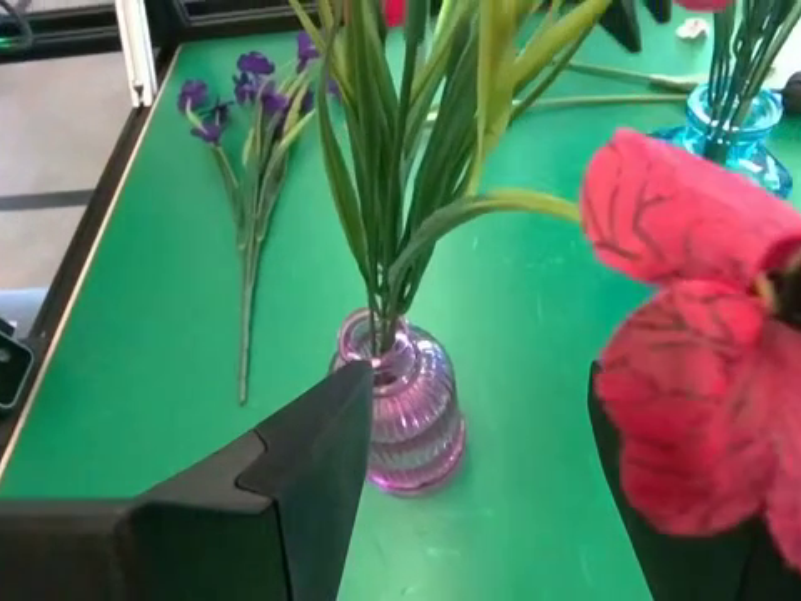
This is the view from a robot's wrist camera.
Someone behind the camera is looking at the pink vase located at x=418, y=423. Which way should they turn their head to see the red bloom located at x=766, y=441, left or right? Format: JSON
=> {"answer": "right"}
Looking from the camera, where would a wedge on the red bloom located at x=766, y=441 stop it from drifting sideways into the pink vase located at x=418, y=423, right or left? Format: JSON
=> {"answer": "left"}
